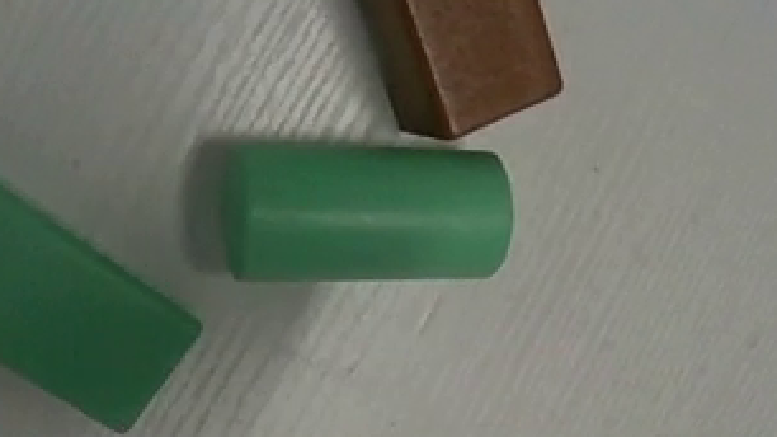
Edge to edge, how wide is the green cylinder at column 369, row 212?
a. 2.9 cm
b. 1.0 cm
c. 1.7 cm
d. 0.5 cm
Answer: a
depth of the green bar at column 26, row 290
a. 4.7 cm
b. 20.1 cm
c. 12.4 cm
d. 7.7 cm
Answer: b
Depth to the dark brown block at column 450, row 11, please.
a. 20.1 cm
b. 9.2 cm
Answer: a
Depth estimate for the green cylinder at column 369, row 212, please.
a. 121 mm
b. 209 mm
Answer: b
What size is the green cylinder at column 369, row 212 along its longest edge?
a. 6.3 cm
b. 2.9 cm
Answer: a
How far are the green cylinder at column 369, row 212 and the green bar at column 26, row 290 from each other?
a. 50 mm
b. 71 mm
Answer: b
